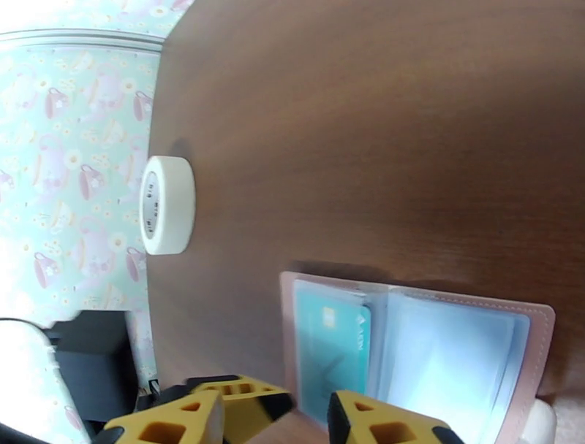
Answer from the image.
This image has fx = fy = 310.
What depth does the camera see pixel (288, 66) at in m? 0.196 metres.
Give me the range from the camera to pixel (428, 377). I need it in m. 0.126 metres.
camera to pixel (234, 182) distance pls
I need it in m. 0.252 metres.
